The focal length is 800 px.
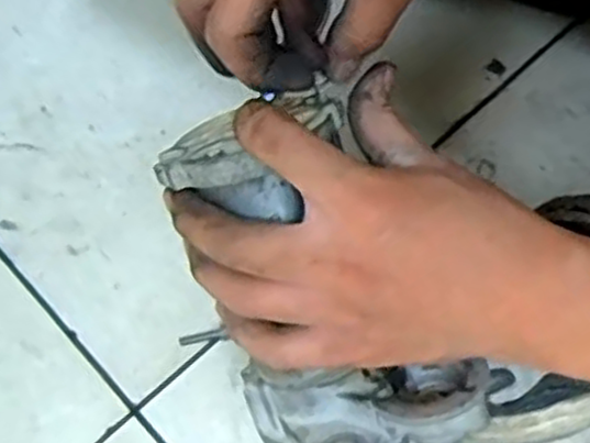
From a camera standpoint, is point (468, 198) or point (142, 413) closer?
point (468, 198)

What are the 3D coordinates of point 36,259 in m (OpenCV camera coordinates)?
(-0.153, 0.023, 0.466)

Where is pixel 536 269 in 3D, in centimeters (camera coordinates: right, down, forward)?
(8.8, 1.8, 29.2)

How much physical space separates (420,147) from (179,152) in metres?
0.10

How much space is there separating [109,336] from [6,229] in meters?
0.09

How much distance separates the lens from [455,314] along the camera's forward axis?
294mm

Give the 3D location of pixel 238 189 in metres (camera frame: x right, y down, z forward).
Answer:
(-0.022, -0.013, 0.313)

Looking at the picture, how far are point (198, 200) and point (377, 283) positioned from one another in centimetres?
8.0

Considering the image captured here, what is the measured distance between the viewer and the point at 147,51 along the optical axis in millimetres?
526

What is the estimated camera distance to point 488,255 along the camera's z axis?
292mm

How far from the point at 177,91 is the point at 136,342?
0.545 ft

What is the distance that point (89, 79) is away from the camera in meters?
0.51

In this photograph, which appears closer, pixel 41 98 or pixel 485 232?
pixel 485 232

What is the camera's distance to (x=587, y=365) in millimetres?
297

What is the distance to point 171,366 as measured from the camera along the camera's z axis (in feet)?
1.47

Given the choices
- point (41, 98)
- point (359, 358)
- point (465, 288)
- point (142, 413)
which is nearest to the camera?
point (465, 288)

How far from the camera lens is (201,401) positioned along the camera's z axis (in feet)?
1.45

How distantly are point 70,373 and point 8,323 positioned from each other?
0.155 feet

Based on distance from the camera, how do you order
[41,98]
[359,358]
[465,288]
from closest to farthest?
[465,288] → [359,358] → [41,98]

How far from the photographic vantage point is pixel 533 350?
0.30 metres

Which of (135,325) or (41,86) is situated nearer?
(135,325)

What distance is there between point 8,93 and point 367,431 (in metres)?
0.32

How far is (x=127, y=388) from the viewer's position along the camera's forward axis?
441 mm
